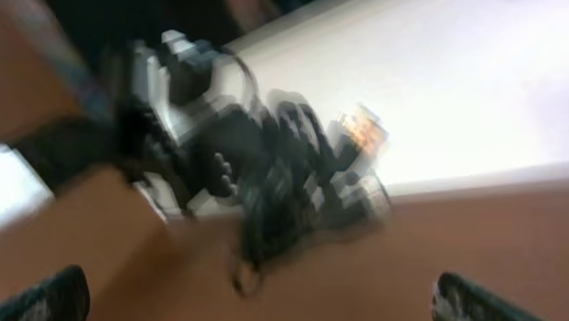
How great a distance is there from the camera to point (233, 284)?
742 millimetres

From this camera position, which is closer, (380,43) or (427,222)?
(380,43)

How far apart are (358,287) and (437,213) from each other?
0.20 meters

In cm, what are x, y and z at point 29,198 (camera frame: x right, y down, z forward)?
(-21.7, 3.2, 28.8)

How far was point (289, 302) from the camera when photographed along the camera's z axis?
633 mm

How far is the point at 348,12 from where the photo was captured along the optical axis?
0.59m

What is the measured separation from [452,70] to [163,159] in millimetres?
493

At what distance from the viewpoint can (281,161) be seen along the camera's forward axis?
0.26 metres

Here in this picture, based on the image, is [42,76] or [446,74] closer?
[446,74]

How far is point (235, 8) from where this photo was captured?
718 mm

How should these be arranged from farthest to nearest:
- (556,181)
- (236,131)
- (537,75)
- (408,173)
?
1. (408,173)
2. (556,181)
3. (537,75)
4. (236,131)

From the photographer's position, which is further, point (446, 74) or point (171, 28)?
point (171, 28)

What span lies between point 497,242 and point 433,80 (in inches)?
10.62

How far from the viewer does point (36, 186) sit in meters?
0.29

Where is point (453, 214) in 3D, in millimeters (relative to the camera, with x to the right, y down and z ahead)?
(293, 95, 637)

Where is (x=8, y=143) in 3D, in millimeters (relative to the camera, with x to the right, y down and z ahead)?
(-229, -14, 280)

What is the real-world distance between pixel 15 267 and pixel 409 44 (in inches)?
39.52

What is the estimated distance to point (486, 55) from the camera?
54.9 centimetres

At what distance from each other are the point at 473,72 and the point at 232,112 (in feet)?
1.44

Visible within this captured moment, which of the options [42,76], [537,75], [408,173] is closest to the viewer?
[537,75]

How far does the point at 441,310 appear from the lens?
0.311 ft

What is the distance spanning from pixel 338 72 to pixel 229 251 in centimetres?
48.6

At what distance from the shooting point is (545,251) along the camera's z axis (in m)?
0.51
